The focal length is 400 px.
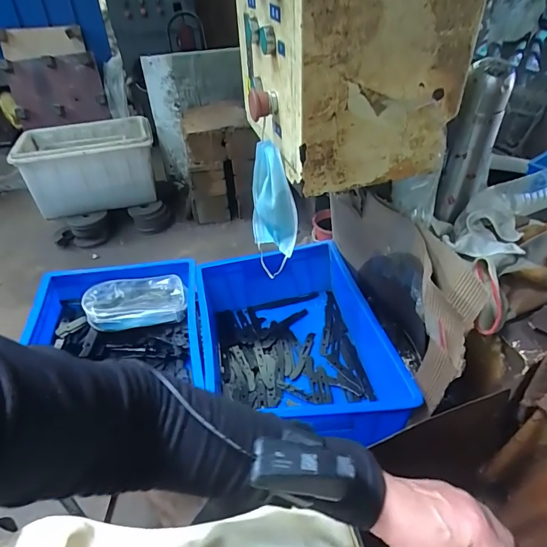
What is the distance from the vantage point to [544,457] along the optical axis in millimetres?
448

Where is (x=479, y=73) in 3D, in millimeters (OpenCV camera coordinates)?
(266, -258, 517)

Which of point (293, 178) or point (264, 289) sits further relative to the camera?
point (264, 289)

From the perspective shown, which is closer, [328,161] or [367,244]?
[328,161]

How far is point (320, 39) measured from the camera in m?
0.39

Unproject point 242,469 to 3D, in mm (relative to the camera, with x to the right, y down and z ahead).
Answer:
(-24, 152, 310)

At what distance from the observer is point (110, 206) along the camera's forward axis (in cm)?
216.2

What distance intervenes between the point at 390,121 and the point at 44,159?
1.94m

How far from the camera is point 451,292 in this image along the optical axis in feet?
1.65

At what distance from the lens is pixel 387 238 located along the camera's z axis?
0.65 metres

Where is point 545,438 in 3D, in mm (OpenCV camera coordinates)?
(293, 178, 431)

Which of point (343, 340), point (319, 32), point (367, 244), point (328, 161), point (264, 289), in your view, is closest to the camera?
point (319, 32)

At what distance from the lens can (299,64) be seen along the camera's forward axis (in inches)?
16.14

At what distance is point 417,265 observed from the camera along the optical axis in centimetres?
61.9

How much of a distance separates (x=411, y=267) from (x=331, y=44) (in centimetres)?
36.0

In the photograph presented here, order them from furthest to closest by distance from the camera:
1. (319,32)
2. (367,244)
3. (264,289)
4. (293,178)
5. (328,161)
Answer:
(264,289), (367,244), (293,178), (328,161), (319,32)

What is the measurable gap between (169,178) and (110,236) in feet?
1.94

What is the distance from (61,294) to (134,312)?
18.1cm

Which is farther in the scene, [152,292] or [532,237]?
[152,292]

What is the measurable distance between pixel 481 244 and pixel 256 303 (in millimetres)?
510

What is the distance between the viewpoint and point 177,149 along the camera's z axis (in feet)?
7.89

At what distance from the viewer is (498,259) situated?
0.51 meters
